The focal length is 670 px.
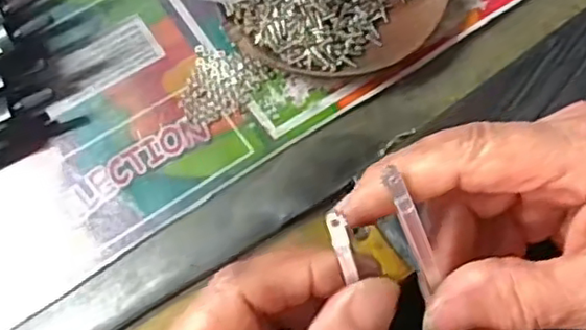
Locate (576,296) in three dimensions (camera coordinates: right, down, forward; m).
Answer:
(0.079, 0.036, 0.184)

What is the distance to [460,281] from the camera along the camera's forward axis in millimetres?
195

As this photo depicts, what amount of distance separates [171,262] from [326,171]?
0.076 meters

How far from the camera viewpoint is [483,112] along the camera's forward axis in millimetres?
303

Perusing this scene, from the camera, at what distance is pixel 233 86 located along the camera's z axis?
317 millimetres

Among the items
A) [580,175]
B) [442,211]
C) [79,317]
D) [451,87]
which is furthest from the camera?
[451,87]

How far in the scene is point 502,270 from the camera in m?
0.190

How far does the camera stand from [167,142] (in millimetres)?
308

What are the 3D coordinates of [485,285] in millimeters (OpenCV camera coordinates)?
(55, 34, 191)

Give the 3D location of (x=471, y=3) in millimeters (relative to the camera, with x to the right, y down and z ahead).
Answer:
(90, -82, 328)

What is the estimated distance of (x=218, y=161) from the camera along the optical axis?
0.303 m

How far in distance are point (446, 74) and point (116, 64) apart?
0.158 m

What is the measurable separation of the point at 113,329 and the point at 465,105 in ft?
0.589

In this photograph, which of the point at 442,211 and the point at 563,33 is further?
the point at 563,33

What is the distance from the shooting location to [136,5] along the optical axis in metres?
0.336

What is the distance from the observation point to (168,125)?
311 millimetres

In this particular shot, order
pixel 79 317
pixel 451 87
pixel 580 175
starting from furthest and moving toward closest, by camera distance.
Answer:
pixel 451 87, pixel 79 317, pixel 580 175

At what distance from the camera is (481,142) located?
0.594 feet

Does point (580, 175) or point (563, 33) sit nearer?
point (580, 175)

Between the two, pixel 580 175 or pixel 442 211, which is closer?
pixel 580 175

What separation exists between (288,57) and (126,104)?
0.079m

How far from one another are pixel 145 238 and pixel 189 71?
0.268 ft

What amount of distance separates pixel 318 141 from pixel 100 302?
112mm
